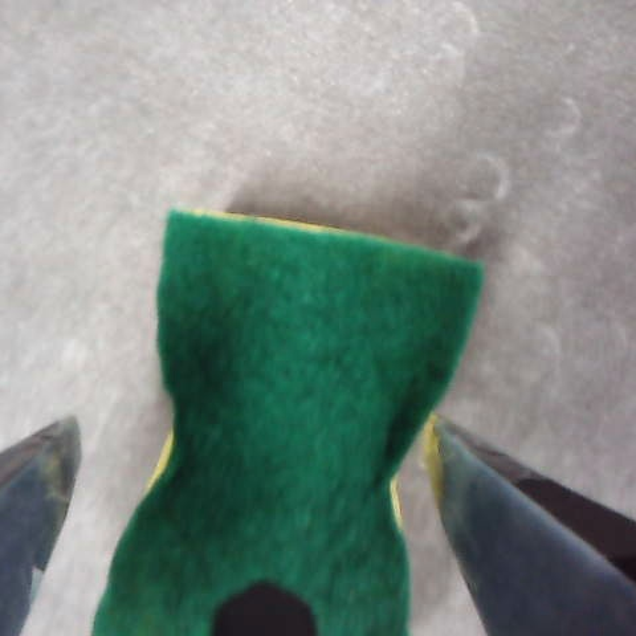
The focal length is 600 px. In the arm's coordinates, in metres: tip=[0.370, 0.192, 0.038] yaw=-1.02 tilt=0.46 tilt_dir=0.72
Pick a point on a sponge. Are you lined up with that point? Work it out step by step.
Sponge: pixel (313, 341)
Going straight down, the gripper lands at: (253, 431)
Error right in the picture ≈ 0.013 m
Error up in the picture ≈ 0.020 m
Picture right, in the arm's axes = (cos(yaw), sin(yaw)) = (cos(-1.02), sin(-1.02)) = (0.523, -0.852)
Picture up, in the arm's axes = (-sin(yaw), cos(yaw)) = (0.852, 0.523)
Move = error right · picture right + error up · picture up = 0.013 · (0.523, -0.852) + 0.020 · (0.852, 0.523) = (0.024, -0.001) m
Target = tip + move = (0.370, 0.192) + (0.024, -0.001) = (0.394, 0.191) m
Length of the move = √(0.024² + (-0.001)²) = 0.024 m
Lined up (within 0.02 m)? 0.024 ≥ 0.02, so no
